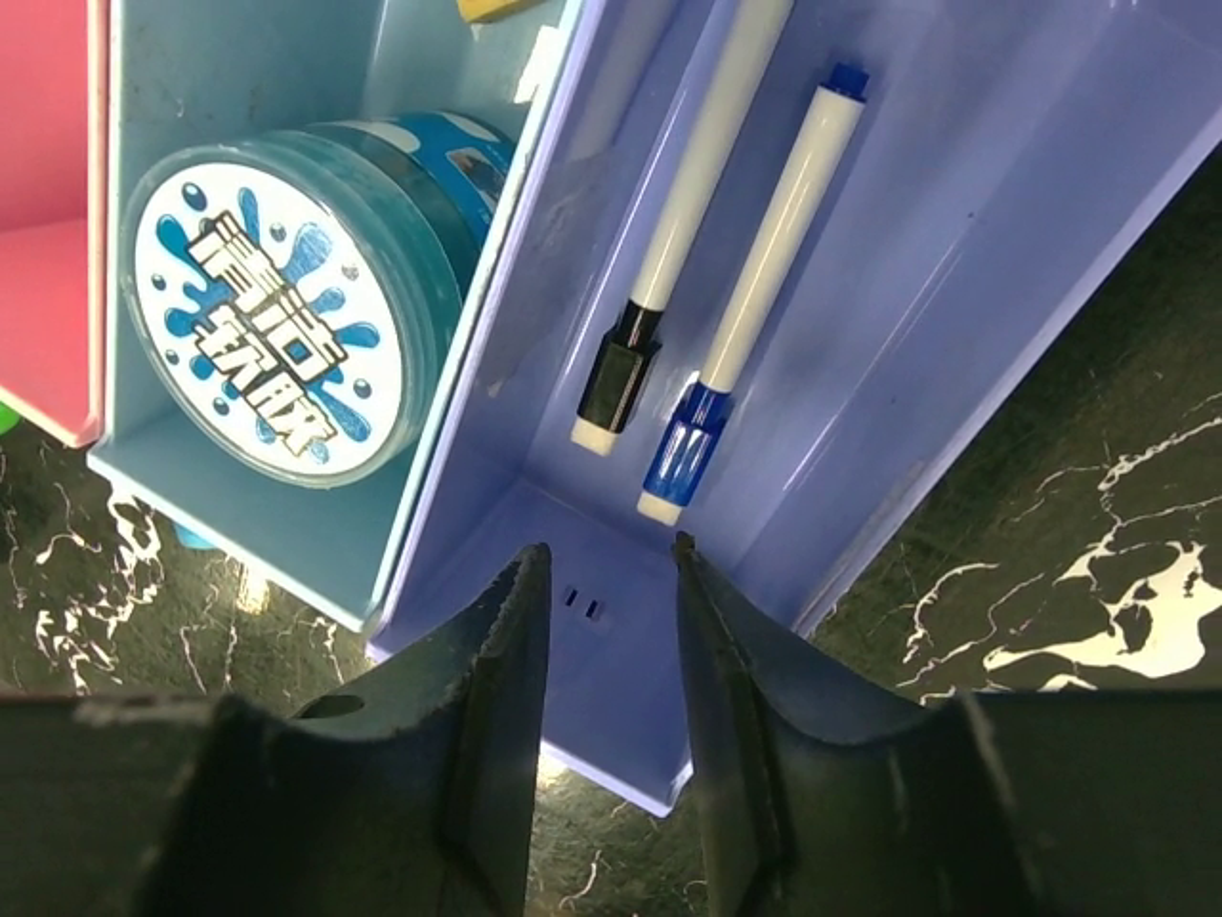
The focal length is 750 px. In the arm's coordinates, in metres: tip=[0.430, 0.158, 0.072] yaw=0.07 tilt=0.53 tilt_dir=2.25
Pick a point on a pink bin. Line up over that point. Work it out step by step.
Pink bin: at (52, 42)
Where the gripper would land: (667, 472)
Error right in the image ≈ -0.156 m
Error up in the image ≈ 0.099 m
Image right, in the arm's axes = (cos(yaw), sin(yaw)) = (cos(0.07), sin(0.07)) = (0.998, 0.070)
Image up, in the arm's axes = (-sin(yaw), cos(yaw)) = (-0.070, 0.998)
Move = error right × image right + error up × image up = -0.156 × (0.998, 0.070) + 0.099 × (-0.070, 0.998) = (-0.163, 0.088) m
New position = tip + move = (0.430, 0.158) + (-0.163, 0.088) = (0.267, 0.246) m
Distance to move = √((-0.163)² + 0.088²) = 0.185 m
Lined up already (within 0.02 m)? 0.185 ≥ 0.02, so no
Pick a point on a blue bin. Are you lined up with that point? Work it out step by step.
Blue bin: at (1028, 132)
Where the gripper would land: (667, 472)
Error right in the image ≈ 0.069 m
Error up in the image ≈ 0.077 m
Image right, in the arm's axes = (cos(yaw), sin(yaw)) = (cos(0.07), sin(0.07)) = (0.998, 0.070)
Image up, in the arm's axes = (-sin(yaw), cos(yaw)) = (-0.070, 0.998)
Move = error right × image right + error up × image up = 0.069 × (0.998, 0.070) + 0.077 × (-0.070, 0.998) = (0.063, 0.082) m
New position = tip + move = (0.430, 0.158) + (0.063, 0.082) = (0.493, 0.240) m
Distance to move = √(0.063² + 0.082²) = 0.103 m
Lined up (within 0.02 m)? 0.103 ≥ 0.02, so no
